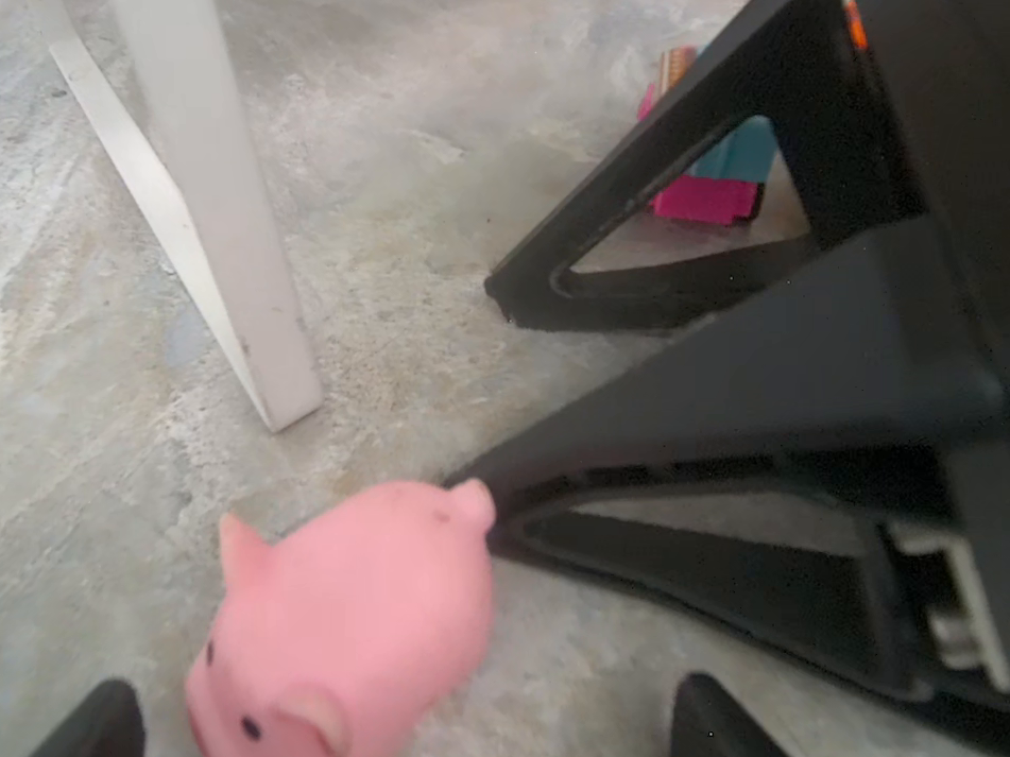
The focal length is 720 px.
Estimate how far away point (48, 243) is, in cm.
19.3
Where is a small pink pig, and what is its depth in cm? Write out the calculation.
Position in the image: (356, 614)
Edges: (205, 647), (487, 643)
Apparent size = √((487 - 205)² + (647 - 643)²) = 282 px
Physical size ≈ 3.8 cm
Depth = focal length · physical size / apparent size = 720 · 3.8 / 282 = 9.7 cm
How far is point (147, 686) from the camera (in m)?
0.114
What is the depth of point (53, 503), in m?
0.138
